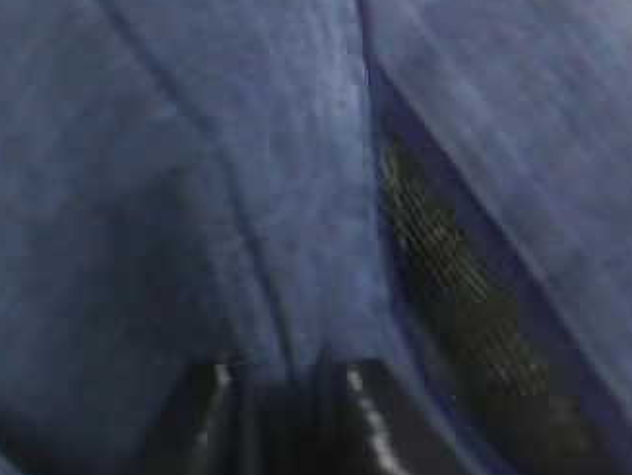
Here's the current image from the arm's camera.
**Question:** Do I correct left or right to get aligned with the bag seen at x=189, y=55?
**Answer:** Left.

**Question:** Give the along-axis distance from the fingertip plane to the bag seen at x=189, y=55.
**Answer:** 0.7 centimeters.

